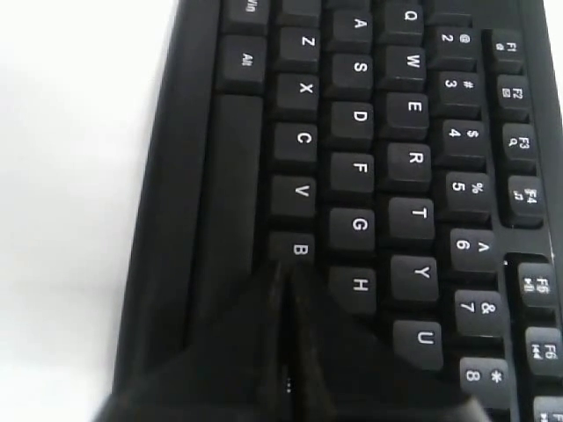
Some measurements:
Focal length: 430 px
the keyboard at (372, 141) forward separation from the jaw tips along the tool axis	4.4 cm.
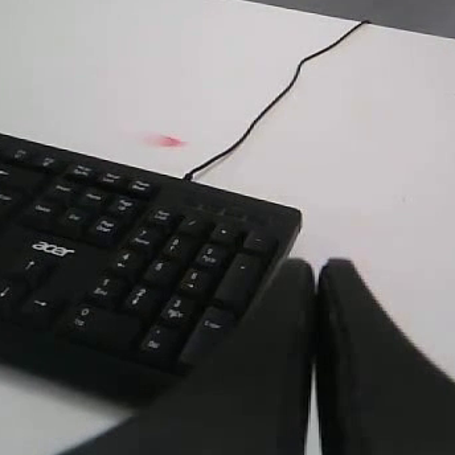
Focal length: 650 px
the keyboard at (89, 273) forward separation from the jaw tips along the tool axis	19.6 cm.
